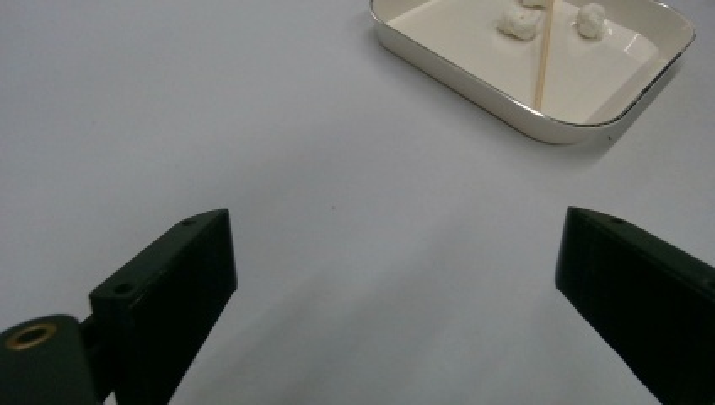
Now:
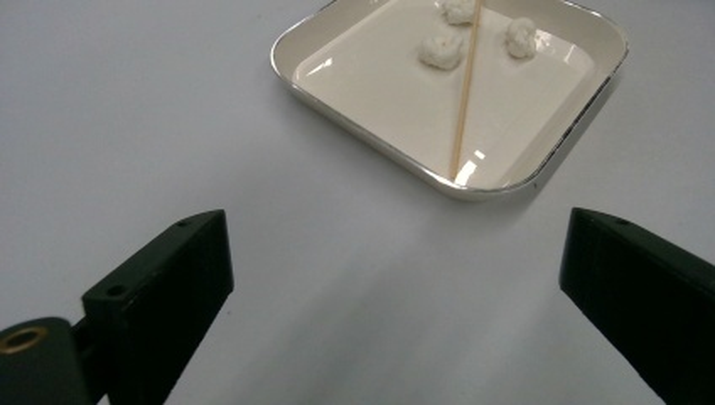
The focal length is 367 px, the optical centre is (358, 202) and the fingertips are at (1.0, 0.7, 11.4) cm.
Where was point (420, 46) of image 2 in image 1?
[501, 16]
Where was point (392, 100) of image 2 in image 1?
[476, 57]
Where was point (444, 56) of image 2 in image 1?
[524, 25]
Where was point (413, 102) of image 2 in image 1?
[495, 60]
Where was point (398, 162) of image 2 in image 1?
[483, 105]
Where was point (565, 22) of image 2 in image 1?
[632, 13]
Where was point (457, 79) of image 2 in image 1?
[533, 48]
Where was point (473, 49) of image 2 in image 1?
[548, 25]
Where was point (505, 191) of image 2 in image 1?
[591, 127]
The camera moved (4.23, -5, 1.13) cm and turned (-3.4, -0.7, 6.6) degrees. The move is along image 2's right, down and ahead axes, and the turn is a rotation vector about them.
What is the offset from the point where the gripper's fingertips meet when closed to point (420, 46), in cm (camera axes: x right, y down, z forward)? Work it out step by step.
Match in image 1: (501, 16)
Lens distortion: small
Without the rotation = (501, 16) rotated by (3.4, 0.7, -6.6) degrees = (487, -29)
Disparity in y = -29 − 46 = -75 px
Pixels from centre = -29 − 202 = -231 px
Depth = (focal length × move down − pixels from centre × move ahead) ÷ disparity = (367 × (-5) − (-231) × 1.13) ÷ (-75) = (-1835 − (-261.03)) ÷ (-75) = -1573.97 ÷ (-75) = 21.0 cm
Right of the camera = (x − centre x) × depth ÷ focal length = (420 − 358) × 21.0 ÷ 367 = 3.5 cm
Down from the camera = (y − centre y) × depth ÷ focal length = (46 − 202) × 21.0 ÷ 367 = -8.9 cm
From the fingertips = (right, down, depth) − fingertips = (3.5, -8.9, 21.0) − (1.0, 0.7, 11.4) = (2.5, -9.6, 9.6) cm
Between the fingers? no
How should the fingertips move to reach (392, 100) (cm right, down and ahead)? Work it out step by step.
Match in image 1: (476, 57)
Lens distortion: small
Without the rotation = (476, 57) rotated by (3.4, 0.7, -6.6) degrees = (465, 17)
Disparity in y = 17 − 100 = -83 px
Pixels from centre = 17 − 202 = -185 px
Depth = (focal length × move down − pixels from centre × move ahead) ÷ disparity = (367 × (-5) − (-185) × 1.13) ÷ (-83) = (-1835 − (-209.05)) ÷ (-83) = -1625.95 ÷ (-83) = 19.6 cm
Right of the camera = (x − centre x) × depth ÷ focal length = (392 − 358) × 19.6 ÷ 367 = 1.8 cm
Down from the camera = (y − centre y) × depth ÷ focal length = (100 − 202) × 19.6 ÷ 367 = -5.4 cm
From the fingertips = (right, down, depth) − fingertips = (1.8, -5.4, 19.6) − (1.0, 0.7, 11.4) = (0.8, -6.1, 8.2) cm
Between the fingers? no
